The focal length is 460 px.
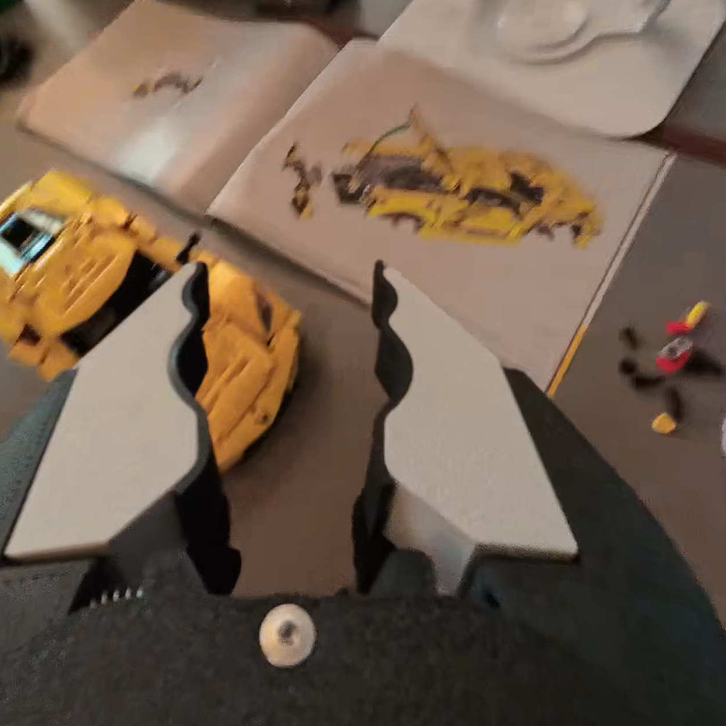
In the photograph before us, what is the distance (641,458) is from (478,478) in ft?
0.759

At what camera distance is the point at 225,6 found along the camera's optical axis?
421 millimetres

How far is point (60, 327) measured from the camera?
237mm

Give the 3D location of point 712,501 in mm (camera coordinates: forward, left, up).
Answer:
(263, -164, -64)

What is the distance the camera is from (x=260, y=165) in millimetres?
331

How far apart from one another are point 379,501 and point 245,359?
19.2 cm

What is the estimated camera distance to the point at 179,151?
34.0 cm

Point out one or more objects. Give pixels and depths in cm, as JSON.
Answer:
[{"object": "open instruction book", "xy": [402, 193], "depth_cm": 32.8}]

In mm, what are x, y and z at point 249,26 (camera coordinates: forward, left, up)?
(391, 108, 316)

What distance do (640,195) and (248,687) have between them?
0.361 meters

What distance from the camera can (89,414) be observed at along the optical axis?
0.077 meters

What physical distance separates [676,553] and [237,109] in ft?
1.278

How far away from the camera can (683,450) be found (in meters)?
0.271

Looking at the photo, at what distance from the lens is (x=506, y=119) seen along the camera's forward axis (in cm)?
34.2

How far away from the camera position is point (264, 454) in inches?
10.94
